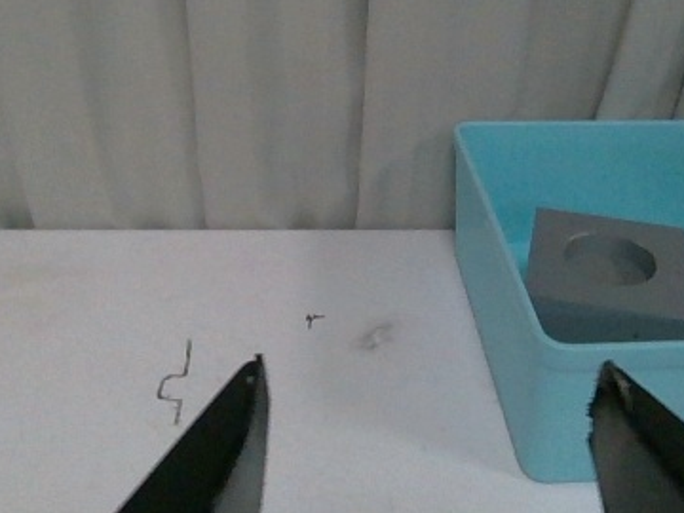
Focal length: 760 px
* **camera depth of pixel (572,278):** 0.409 m
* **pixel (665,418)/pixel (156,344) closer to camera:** Pixel (665,418)
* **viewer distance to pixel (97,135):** 0.534 m
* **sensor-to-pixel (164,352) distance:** 0.485 m
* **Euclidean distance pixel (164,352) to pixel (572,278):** 0.253 m
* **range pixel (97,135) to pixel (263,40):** 0.140 m
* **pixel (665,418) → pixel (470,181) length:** 0.399 m
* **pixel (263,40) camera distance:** 0.491 m
